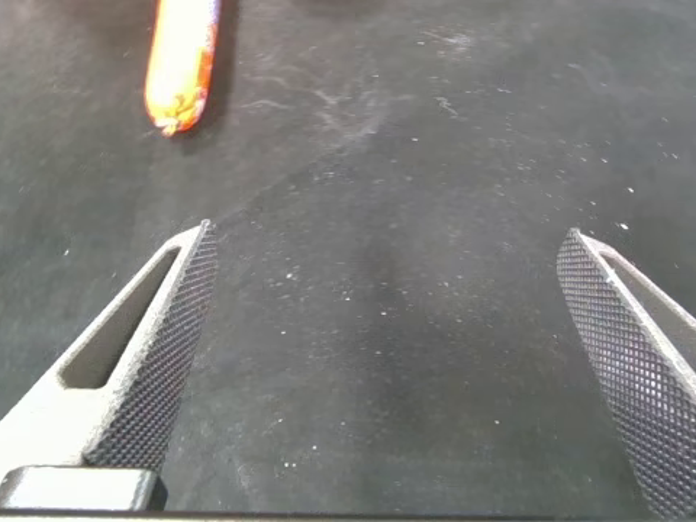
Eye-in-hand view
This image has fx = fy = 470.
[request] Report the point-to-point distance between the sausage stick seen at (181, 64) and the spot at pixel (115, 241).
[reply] 9.3 cm.
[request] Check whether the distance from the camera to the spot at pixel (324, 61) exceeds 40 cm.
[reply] No.
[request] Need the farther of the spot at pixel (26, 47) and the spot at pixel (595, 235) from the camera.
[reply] The spot at pixel (26, 47).
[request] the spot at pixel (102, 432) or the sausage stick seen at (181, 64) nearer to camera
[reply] The spot at pixel (102, 432).
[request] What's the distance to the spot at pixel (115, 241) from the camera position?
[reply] 22.2 cm.
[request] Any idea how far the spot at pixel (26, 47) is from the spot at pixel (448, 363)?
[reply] 28.8 cm.
